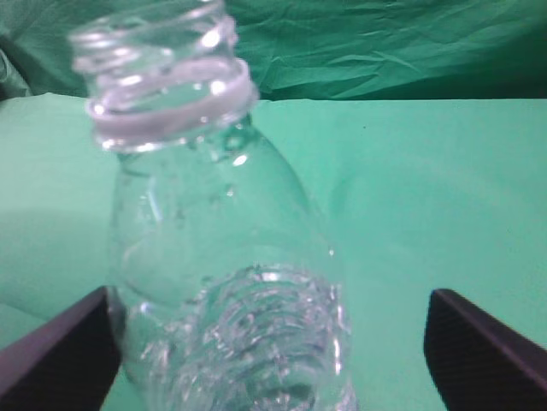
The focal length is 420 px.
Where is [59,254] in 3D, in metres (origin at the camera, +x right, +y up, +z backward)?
(-0.183, -0.055, -0.359)

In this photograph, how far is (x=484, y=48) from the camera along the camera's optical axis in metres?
0.41

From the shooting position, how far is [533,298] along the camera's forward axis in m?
0.22

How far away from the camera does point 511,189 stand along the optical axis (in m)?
0.30

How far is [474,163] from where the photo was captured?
33.1 centimetres

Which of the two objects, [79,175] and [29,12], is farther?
[29,12]

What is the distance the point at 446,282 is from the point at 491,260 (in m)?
0.03

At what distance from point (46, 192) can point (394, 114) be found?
38.6cm

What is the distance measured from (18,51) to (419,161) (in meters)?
0.75

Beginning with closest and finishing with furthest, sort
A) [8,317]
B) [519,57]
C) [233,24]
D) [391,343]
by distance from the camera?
[391,343] < [8,317] < [519,57] < [233,24]

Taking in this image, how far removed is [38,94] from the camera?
2.677ft

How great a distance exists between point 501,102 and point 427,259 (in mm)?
222

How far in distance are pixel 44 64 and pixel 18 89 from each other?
107 mm

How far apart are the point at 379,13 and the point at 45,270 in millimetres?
405

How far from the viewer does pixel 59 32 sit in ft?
2.25

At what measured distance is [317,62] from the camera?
52.0cm

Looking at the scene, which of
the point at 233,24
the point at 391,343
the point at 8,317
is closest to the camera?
the point at 391,343

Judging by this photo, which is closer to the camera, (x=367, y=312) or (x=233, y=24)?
(x=367, y=312)

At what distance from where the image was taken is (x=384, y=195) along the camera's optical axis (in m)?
0.33

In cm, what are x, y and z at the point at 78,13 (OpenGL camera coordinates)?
(-30.0, 26.9, -64.4)

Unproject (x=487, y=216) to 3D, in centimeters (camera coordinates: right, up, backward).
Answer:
(14.0, -1.7, -28.0)

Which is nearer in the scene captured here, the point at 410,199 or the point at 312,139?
the point at 410,199

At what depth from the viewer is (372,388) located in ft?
0.67
